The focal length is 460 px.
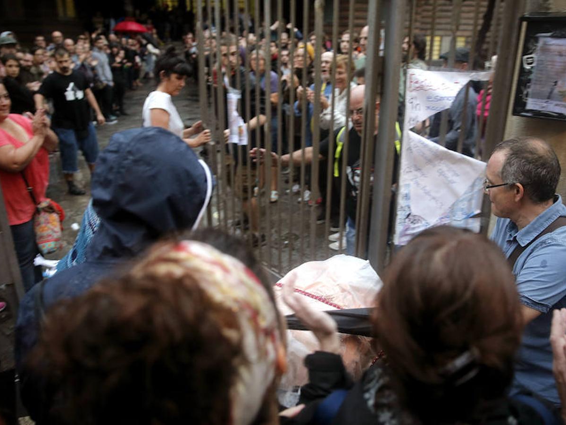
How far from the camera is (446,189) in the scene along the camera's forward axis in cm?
232

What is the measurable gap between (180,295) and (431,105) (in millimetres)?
1795

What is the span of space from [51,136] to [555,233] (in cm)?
339

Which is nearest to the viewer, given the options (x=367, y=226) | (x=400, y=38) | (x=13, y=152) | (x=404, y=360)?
(x=404, y=360)

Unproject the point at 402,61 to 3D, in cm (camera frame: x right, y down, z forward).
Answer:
(57, -72, 220)

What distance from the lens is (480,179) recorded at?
2272 millimetres

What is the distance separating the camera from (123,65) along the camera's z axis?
13.3m

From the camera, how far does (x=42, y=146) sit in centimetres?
351

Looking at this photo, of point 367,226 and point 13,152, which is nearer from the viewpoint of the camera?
point 367,226

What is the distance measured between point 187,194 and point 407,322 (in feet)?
2.41

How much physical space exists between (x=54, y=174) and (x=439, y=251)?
7.09m

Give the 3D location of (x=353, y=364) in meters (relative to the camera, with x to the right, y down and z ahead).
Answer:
(0.25, 0.55, 1.66)

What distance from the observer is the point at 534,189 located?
1772 mm

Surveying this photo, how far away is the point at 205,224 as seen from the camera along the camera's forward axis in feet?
13.3

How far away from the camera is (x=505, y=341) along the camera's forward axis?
93 centimetres

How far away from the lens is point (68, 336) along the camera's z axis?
0.74 meters

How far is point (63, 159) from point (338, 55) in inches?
157

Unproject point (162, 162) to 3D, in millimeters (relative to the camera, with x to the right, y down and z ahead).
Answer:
(-348, -143, 1334)

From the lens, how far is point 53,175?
22.8 ft

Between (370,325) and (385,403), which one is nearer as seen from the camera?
(385,403)

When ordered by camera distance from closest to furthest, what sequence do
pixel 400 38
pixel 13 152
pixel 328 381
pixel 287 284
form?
pixel 328 381, pixel 287 284, pixel 400 38, pixel 13 152

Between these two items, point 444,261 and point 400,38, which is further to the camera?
point 400,38

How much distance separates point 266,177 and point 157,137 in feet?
5.68
